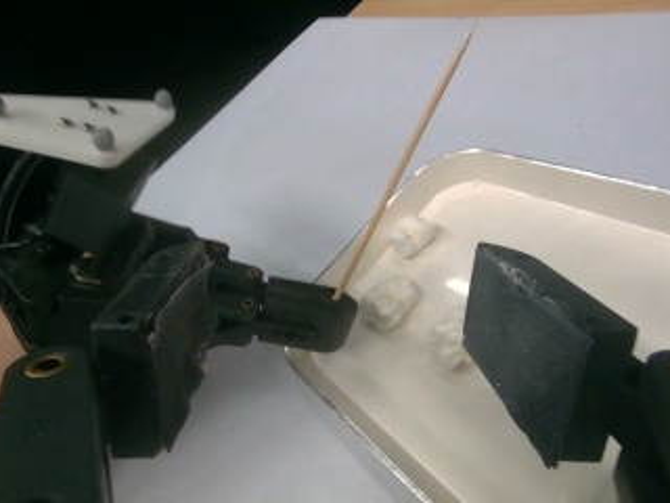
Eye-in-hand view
Query: Work out how far point (532, 231) is from the camera's viewpoint. Use centimeters. Reply in plain English.
Result: Approximately 22.5 cm.
Query: what is distance of the tray at (645, 210) to the camera
Use centimeters. Reply in plain English.
Result: Maybe 19.9 cm.
Query: How far away does point (585, 309) sit from the point where this was shot in centimeters? Reply in plain English.
Result: Close to 7.4 cm.
Query: Which sits in front relative to the camera, point (273, 42) or point (218, 149)? Reply in plain English.
Result: Point (218, 149) is the nearer one.
Query: distance from the tray at (645, 210) to point (380, 225) in centimeters? Reply in plain English.
Result: 11.7 cm
Query: How far is point (380, 225) from where the picture was taken in centimeters? Reply in plain English.
Result: About 25.3 cm from the camera.
Query: Judging from the image, how far is point (585, 309) from point (532, 231) in centimeters? Reply in plain English.
Result: Approximately 16.2 cm.
